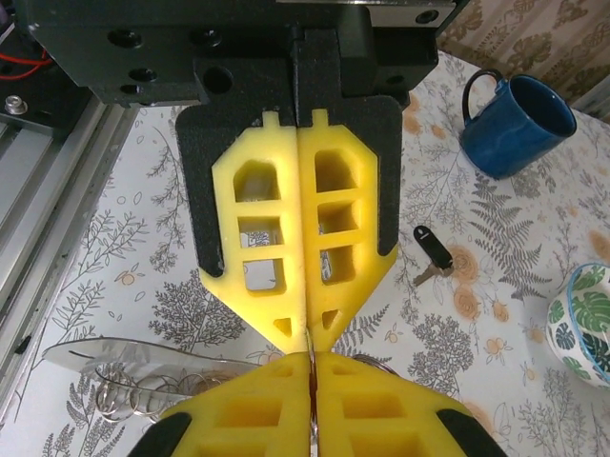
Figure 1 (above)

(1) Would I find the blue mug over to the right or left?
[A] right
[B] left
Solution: A
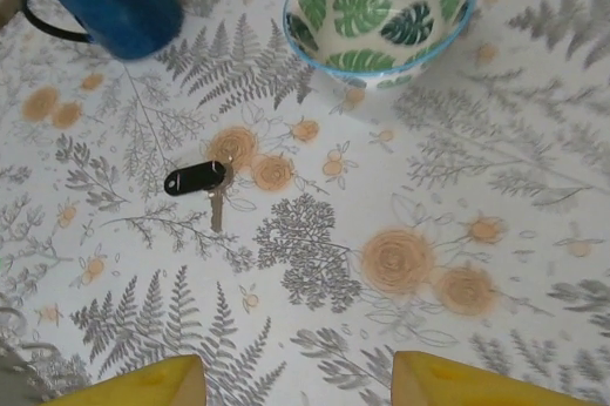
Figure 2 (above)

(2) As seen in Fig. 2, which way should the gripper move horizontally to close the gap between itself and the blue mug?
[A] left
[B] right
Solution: A
